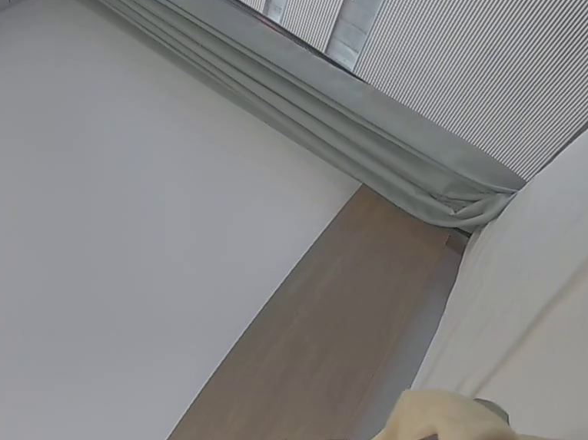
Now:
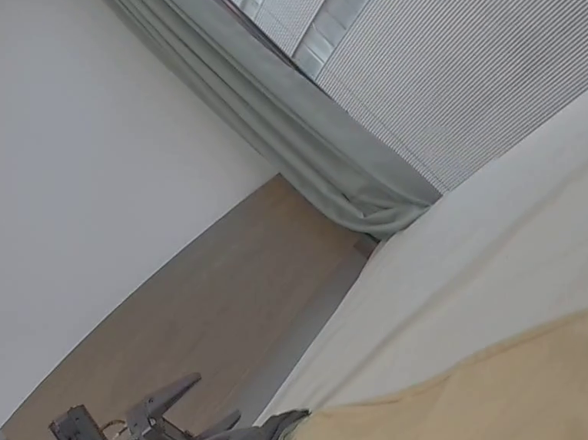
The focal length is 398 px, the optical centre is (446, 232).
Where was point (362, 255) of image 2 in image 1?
[455, 250]
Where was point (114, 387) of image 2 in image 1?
[251, 417]
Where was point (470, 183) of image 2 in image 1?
[555, 166]
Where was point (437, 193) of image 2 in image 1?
[521, 179]
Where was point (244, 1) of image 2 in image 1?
[297, 26]
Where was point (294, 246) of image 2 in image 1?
[392, 251]
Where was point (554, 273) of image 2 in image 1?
out of view
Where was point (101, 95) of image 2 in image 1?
[175, 139]
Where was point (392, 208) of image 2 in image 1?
[480, 200]
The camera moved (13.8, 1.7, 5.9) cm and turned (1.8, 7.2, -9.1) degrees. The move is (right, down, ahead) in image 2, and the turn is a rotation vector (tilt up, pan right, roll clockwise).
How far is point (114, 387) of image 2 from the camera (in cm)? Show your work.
Match in image 1: (251, 417)
Lens distortion: too large to triangulate
Estimated depth ≈ 77.2 cm
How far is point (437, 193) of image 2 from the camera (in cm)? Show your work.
Match in image 1: (521, 179)
Lens distortion: small
Without the rotation = (521, 179) rotated by (-1.8, -7.2, 9.1) degrees = (476, 201)
Shift in x = 476 - 437 = 39 px
Pixels from centre = 476 - 446 = 30 px
Depth = (focal length * move right - pixels from centre * move ahead) / shift = (398 * 13.8 - 30 * 5.9) / 39 = (5492.4 - 177) / 39 = 5315.4 / 39 = 136.3 cm
